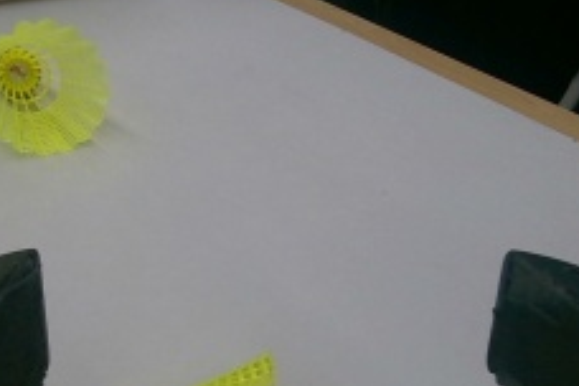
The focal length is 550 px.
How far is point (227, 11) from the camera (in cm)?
46.0
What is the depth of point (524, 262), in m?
0.088
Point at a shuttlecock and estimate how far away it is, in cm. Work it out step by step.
Pixel: (44, 87)
Opposite edges: (43, 21), (43, 153)
Size in the image = 153 - 21 = 132 px
Physical size ≈ 6.4 cm
Distance = focal length * physical size / size in the image = 550 * 6.4 / 132 = 26.7 cm
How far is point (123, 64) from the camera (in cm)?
36.6
